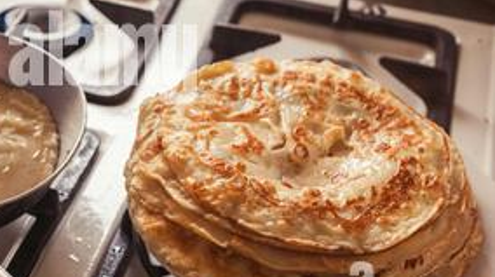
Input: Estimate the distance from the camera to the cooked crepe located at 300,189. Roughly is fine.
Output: 1.0 metres
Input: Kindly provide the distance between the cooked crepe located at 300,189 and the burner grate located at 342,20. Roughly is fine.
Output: 0.3 metres
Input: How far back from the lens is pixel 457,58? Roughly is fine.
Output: 1.2 metres
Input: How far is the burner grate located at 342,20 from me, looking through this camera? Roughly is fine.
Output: 1.3 metres
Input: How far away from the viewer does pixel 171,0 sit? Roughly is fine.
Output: 1.3 metres
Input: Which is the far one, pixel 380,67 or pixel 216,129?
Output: pixel 380,67
